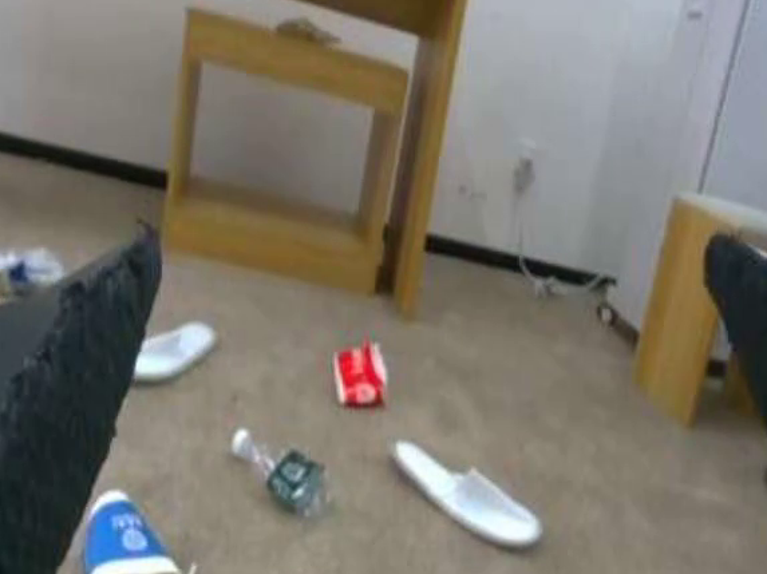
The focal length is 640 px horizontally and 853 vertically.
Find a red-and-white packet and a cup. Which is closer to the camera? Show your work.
Red-and-white packet: at (360, 372), depth: about 130.9 cm
Cup: at (126, 562), depth: about 71.6 cm
Compare the depths: 71.6 < 130.9
Closer: cup
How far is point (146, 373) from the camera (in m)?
1.132
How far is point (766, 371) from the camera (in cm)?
11.1
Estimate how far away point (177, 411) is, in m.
1.096
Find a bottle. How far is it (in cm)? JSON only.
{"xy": [284, 470], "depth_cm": 96.2}
